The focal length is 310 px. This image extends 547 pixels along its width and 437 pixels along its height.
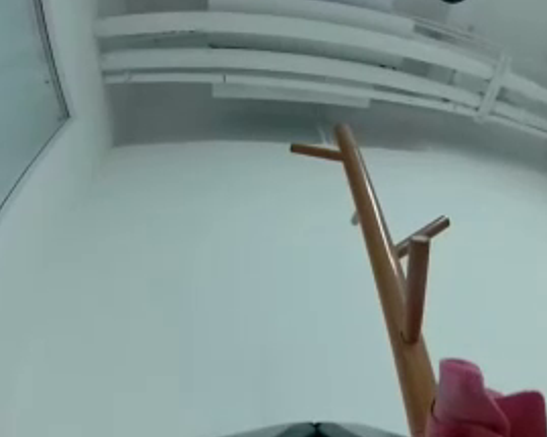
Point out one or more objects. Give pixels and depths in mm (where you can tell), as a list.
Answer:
- cloth (484, 415): 117 mm
- pole (379, 277)

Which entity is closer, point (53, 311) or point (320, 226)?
point (53, 311)

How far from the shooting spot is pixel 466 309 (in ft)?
2.629

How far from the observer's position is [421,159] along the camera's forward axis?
4.613ft

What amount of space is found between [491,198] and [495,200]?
0.021 metres

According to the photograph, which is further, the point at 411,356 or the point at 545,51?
the point at 545,51

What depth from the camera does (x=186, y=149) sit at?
1.336m

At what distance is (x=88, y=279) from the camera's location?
0.840 meters

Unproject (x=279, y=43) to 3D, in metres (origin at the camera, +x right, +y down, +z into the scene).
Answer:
(0.014, -0.727, 1.233)

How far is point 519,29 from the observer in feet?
4.883

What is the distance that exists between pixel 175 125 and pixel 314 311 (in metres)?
1.139

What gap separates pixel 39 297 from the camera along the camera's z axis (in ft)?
2.546

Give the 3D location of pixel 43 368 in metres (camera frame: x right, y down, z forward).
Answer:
(-0.601, 0.353, 0.636)

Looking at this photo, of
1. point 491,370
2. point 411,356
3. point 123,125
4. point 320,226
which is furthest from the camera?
point 123,125

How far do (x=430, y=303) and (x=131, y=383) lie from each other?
847 mm

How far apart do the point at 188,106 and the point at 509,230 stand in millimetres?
1647

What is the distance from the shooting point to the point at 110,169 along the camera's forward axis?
1220 millimetres

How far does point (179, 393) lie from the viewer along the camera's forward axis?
24.91 inches
